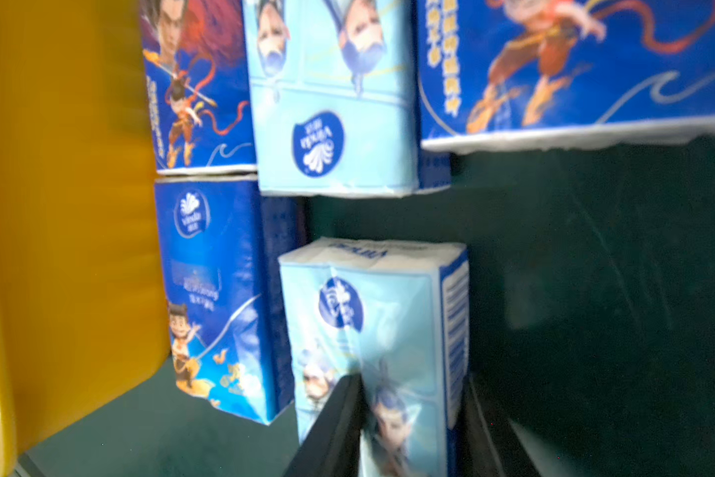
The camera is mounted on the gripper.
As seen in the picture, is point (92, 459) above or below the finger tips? Below.
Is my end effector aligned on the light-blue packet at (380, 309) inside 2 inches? Yes.
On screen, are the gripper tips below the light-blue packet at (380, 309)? Yes.
